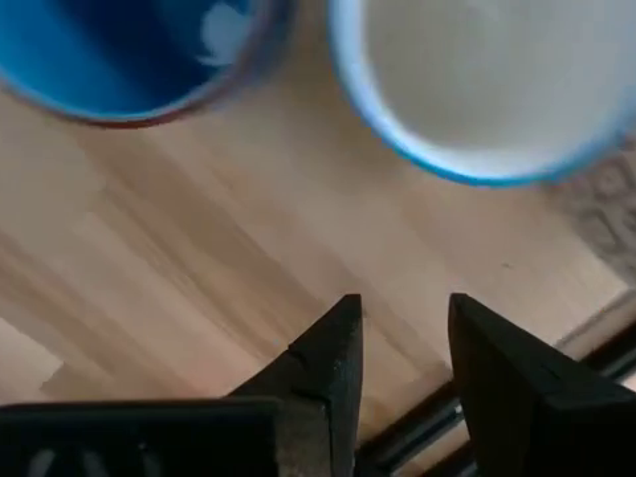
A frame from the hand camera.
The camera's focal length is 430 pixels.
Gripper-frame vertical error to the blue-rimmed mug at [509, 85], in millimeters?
55mm up

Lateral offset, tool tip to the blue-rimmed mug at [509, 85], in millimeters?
26mm right

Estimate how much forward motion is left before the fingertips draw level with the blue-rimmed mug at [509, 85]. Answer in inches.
~0.9in

